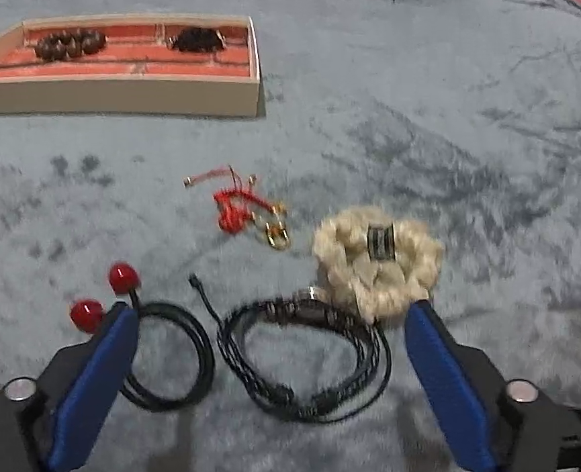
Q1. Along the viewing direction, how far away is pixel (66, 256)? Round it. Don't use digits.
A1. twenty-one centimetres

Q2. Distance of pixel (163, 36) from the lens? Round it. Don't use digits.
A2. forty-nine centimetres

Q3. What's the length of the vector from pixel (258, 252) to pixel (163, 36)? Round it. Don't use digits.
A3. forty centimetres

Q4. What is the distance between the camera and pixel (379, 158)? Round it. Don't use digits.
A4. thirty-one centimetres

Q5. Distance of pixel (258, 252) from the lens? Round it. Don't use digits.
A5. twenty-three centimetres

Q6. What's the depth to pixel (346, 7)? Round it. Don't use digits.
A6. seventy-five centimetres

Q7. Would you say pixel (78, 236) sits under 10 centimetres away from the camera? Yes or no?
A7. no

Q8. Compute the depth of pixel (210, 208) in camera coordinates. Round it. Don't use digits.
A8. twenty-five centimetres

